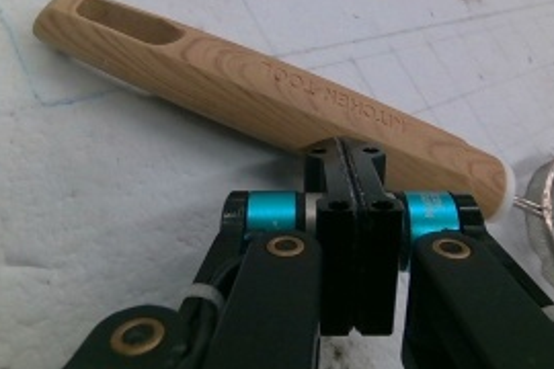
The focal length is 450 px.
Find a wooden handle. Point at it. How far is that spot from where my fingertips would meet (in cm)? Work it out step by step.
Where the fingertips would meet: pixel (338, 183), depth ≈ 11.2 cm
Wooden handle: pixel (253, 93), depth ≈ 10.5 cm
Ahead = object depth - fingertip depth = 10.5 - 11.2 = -0.7 cm
Right of the fingertips ≈ -2.1 cm
Down from the fingertips ≈ -2.2 cm
Total distance = sqrt(ahead^2 + right^2 + down^2) = sqrt((-0.7)^2 + (-2.1)^2 + (-2.2)^2) = 3.1 cm
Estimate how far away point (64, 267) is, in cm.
8.3
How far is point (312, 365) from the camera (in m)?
0.05
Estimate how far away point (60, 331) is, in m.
0.08
